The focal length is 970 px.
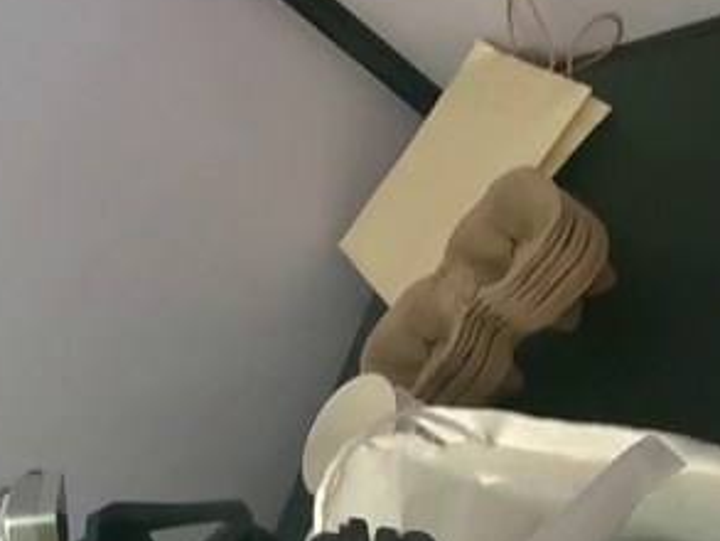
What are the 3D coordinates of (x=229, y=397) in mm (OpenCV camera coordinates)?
(-132, 128, 981)

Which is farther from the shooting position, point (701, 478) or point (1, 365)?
point (1, 365)

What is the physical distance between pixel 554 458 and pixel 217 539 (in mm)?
258

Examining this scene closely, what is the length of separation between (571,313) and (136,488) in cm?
44.6

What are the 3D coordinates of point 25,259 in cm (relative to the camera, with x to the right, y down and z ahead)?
(-30.3, -1.0, 86.8)

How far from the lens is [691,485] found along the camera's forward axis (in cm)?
33.1

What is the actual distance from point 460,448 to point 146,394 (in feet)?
1.93

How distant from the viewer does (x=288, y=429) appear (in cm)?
101.5

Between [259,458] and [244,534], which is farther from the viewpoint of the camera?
[259,458]

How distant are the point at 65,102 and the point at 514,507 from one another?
62.5cm

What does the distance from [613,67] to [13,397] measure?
24.79 inches

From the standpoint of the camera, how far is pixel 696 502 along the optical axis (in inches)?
14.36

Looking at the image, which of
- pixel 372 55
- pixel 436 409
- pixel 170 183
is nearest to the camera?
pixel 436 409

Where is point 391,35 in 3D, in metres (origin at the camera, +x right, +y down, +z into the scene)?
(0.036, -0.265, 1.080)

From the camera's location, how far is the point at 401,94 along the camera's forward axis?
1.12 meters

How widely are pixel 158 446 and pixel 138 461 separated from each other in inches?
0.93

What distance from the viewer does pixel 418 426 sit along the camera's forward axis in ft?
1.34

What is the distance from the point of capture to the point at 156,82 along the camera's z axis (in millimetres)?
952

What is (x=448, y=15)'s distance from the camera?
1005mm

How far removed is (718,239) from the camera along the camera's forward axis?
70.3cm

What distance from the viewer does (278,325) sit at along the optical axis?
3.347 ft

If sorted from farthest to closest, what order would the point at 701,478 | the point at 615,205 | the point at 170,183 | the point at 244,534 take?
the point at 170,183, the point at 615,205, the point at 244,534, the point at 701,478
